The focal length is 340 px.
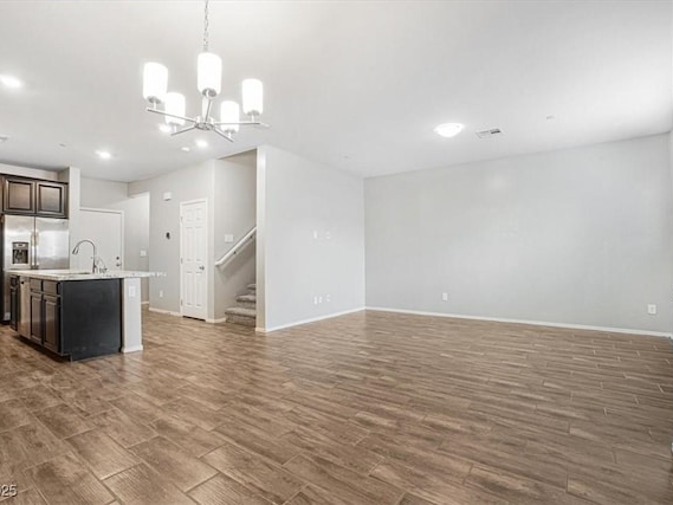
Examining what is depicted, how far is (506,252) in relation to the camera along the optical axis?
584cm

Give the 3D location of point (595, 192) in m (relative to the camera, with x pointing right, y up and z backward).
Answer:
(3.88, 0.91, -5.16)

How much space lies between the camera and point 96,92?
338 cm

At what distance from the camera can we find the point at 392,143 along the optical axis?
5.13 m

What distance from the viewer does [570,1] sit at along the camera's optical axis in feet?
7.43

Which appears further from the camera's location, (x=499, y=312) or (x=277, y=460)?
(x=499, y=312)

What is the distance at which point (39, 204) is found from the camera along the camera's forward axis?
5891 mm

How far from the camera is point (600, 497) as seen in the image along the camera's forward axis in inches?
63.7

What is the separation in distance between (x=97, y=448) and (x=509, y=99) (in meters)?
4.59

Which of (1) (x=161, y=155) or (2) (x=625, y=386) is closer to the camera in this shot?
(2) (x=625, y=386)

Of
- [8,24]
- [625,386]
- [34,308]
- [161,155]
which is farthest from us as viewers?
[161,155]

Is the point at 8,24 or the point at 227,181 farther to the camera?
the point at 227,181

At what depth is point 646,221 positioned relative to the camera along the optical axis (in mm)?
4851

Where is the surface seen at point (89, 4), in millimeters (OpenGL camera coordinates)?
(-1630, 1637, -2190)

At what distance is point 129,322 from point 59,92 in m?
2.56

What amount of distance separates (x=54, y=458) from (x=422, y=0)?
11.5 ft

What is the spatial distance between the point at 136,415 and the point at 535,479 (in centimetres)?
250

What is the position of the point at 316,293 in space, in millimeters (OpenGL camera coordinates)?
(-365, -736, -6029)

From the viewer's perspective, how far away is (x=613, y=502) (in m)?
1.59

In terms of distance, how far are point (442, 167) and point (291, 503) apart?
19.9 feet

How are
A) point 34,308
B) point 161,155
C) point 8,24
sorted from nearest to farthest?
point 8,24 → point 34,308 → point 161,155

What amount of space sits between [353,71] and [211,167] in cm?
369

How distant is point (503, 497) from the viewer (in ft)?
5.26
